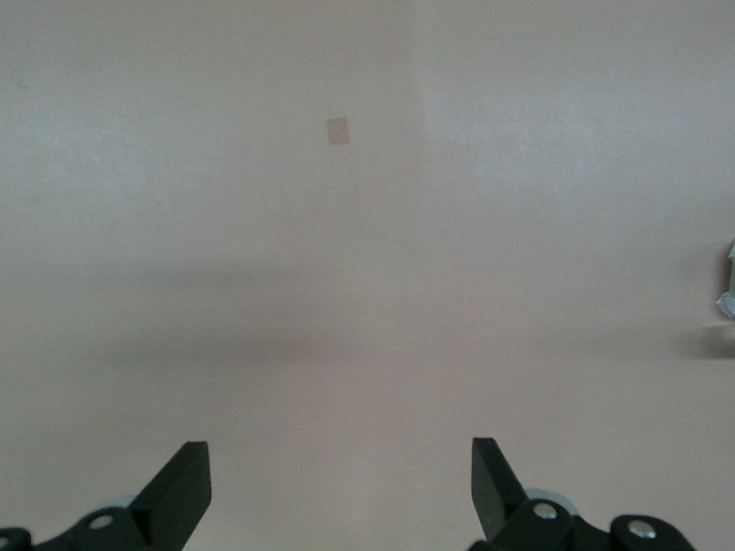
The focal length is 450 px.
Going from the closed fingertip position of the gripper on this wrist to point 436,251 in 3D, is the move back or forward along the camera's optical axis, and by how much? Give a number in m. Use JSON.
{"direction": "forward", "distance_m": 0.382}

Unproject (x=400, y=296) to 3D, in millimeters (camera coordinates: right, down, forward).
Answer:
(36, 20, 557)

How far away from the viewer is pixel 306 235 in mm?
545

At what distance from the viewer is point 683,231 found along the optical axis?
537 mm

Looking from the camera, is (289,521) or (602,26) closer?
(602,26)

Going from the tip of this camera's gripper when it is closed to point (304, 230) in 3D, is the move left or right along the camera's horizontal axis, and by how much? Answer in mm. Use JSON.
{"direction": "left", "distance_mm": 70}

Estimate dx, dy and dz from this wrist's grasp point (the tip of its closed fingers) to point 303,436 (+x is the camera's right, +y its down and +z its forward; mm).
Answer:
(-80, 147, 430)

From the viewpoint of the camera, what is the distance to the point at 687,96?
20.03 inches

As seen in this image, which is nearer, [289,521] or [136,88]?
[136,88]

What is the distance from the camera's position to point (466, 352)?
1.869ft

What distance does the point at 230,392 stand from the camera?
58.4 cm

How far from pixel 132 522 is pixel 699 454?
28.21 inches

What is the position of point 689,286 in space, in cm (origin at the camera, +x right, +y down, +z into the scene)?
(39.7, 0.7, 54.9)

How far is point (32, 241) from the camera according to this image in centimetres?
55.1

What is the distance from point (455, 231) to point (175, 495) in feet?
1.518

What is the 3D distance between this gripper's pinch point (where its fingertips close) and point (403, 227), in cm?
40.1

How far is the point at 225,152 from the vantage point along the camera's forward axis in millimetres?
528

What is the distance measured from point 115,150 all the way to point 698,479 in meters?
0.864

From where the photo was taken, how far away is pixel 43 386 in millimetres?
587

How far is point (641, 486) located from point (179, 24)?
0.825m

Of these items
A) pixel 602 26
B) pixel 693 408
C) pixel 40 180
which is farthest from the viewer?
pixel 693 408

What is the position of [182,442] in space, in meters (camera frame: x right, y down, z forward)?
(-0.256, 0.220, 0.599)

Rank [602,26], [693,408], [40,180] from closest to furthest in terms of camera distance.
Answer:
[602,26] < [40,180] < [693,408]

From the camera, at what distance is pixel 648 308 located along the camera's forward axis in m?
0.555

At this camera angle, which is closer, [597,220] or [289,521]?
[597,220]

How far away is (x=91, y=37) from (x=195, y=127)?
15.2 centimetres

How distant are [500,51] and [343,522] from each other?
638mm
